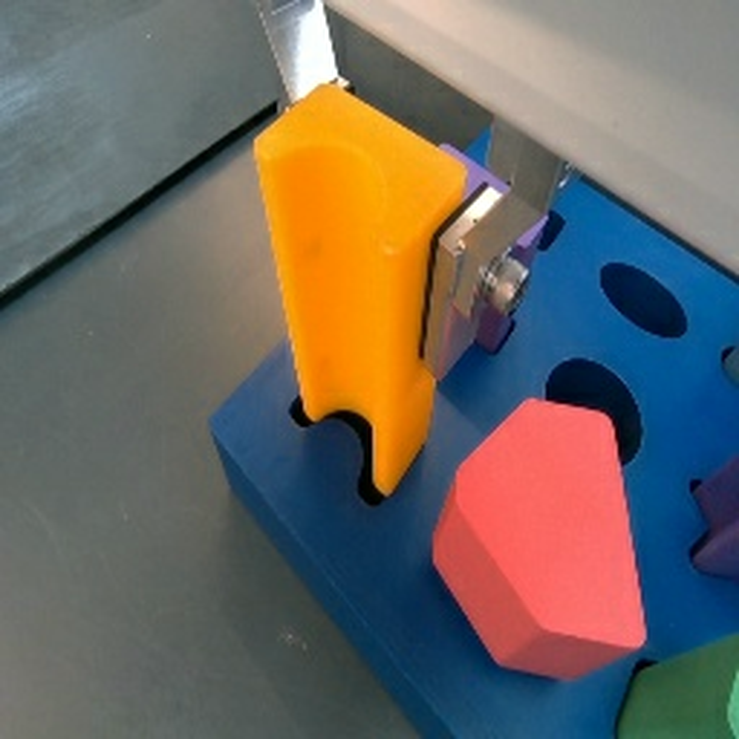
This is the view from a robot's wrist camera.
Comparing how far pixel (x=79, y=24) and pixel (x=111, y=555) are from the camera, the nearer is pixel (x=111, y=555).
In camera coordinates, pixel (x=272, y=313) has a depth of 11.1 inches.
Of pixel (x=587, y=76) and pixel (x=235, y=235), the one with the larger depth is pixel (x=235, y=235).
Straight-line distance, pixel (x=272, y=313) to pixel (x=607, y=668): 8.5 inches.
The distance between the lens and pixel (x=607, y=668) is 6.1 inches.
The Euclidean distance from pixel (x=648, y=593) to pixel (x=79, y=24) measures 15.6 inches.
The z-distance from the camera to pixel (x=648, y=593) is 6.6 inches.
